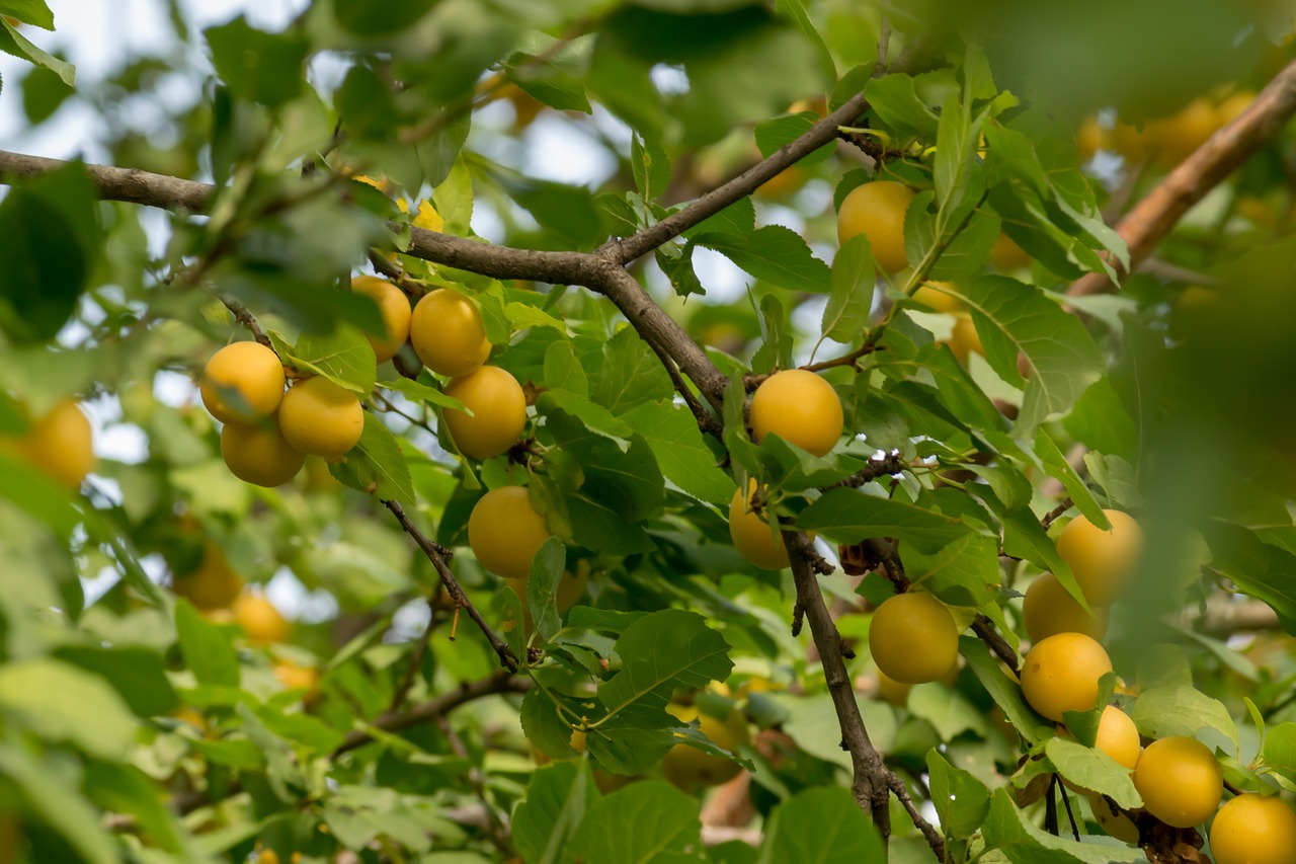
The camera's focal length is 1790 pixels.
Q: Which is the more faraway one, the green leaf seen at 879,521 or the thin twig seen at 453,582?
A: the thin twig
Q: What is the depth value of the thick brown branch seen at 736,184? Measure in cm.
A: 58.6 cm
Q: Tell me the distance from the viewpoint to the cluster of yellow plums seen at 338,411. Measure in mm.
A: 572 mm
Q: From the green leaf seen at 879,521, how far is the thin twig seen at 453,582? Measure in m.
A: 0.169 m
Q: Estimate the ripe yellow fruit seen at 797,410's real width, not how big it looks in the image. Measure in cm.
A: 2.8 cm
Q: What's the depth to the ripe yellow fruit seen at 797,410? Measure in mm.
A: 533 mm
